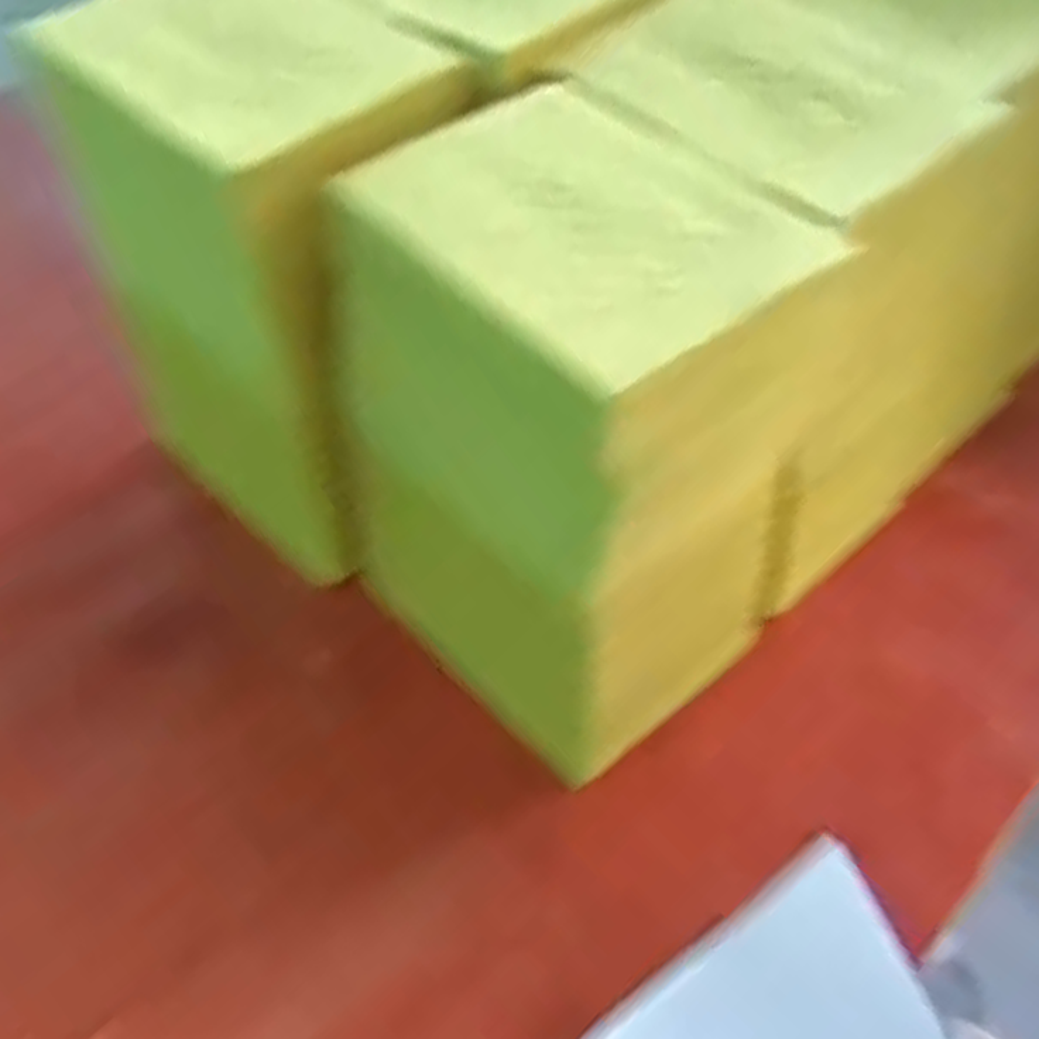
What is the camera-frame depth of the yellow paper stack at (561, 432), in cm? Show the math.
Edges: (565, 88), (570, 785)
True size across the view ≈ 29.7 cm
Size in pixels = √((570 - 565)² + (785 - 88)²) = 697 px
Focal length ≈ 1090 px
Distance = focal length × true size / size in pixels = 1090 × 29.7 / 697 = 46.4 cm
